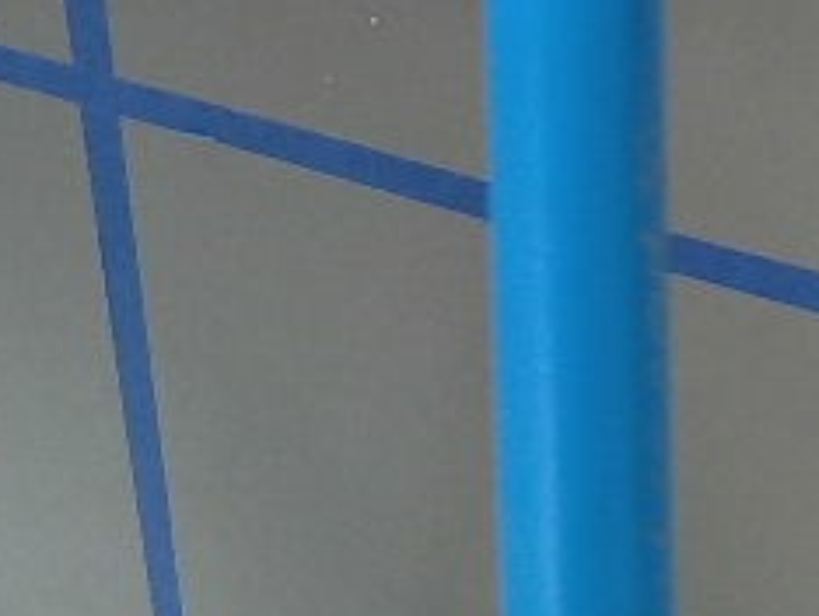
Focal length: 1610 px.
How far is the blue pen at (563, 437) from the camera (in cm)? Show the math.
True size ≈ 1.3 cm
Edges: (498, 439), (666, 436)
Size in the image = sqrt((666 - 498)^2 + (439 - 436)^2) = 168 px
Depth = focal length * true size / size in the image = 1610 * 1.3 / 168 = 12.5 cm
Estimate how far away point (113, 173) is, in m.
0.370
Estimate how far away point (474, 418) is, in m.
0.378
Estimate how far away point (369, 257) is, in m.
0.357
